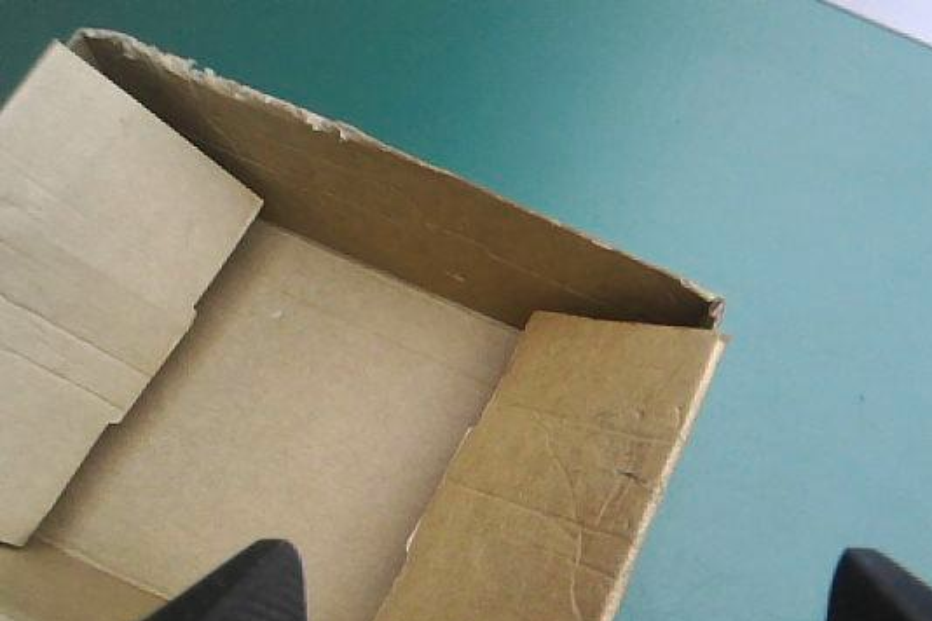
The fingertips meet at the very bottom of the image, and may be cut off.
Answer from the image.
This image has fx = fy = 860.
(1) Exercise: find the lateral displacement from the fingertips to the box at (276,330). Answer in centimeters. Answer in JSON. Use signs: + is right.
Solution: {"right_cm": -14}
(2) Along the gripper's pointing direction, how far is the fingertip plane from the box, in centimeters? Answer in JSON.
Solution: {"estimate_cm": 29}
